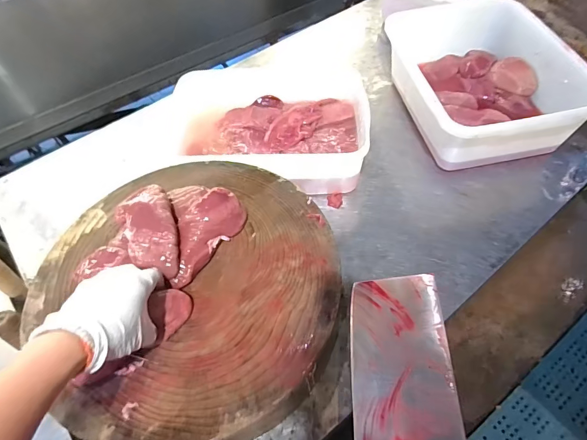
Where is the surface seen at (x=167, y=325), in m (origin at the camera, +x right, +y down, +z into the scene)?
(-0.148, 0.125, 0.413)

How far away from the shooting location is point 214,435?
35.4cm

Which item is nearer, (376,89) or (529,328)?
(376,89)

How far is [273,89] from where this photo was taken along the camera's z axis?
2.550 feet

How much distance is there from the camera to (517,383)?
1.032 metres

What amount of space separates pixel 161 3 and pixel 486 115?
1.019m

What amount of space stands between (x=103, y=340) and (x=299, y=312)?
0.210 meters

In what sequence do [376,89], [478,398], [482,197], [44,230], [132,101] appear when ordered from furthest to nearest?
[132,101] → [478,398] → [376,89] → [44,230] → [482,197]

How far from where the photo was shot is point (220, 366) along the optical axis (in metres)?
0.396

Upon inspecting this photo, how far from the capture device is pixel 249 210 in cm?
52.5

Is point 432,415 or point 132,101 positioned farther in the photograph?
point 132,101

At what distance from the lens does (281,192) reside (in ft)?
1.763

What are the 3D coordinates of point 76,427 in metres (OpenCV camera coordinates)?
(-0.232, 0.223, 0.371)

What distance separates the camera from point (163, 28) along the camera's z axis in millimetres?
1194

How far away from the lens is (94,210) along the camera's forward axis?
54.2cm

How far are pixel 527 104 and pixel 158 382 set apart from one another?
2.651 ft

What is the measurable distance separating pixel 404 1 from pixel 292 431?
37.27 inches

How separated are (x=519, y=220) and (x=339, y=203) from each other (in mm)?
304

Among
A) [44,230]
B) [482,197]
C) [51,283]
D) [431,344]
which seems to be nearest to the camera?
[431,344]

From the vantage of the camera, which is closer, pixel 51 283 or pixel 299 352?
pixel 299 352

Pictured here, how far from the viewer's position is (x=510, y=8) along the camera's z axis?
70.9 cm

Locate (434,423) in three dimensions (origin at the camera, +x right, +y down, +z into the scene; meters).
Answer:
(0.136, 0.197, 0.322)

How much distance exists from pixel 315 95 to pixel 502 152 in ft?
1.247
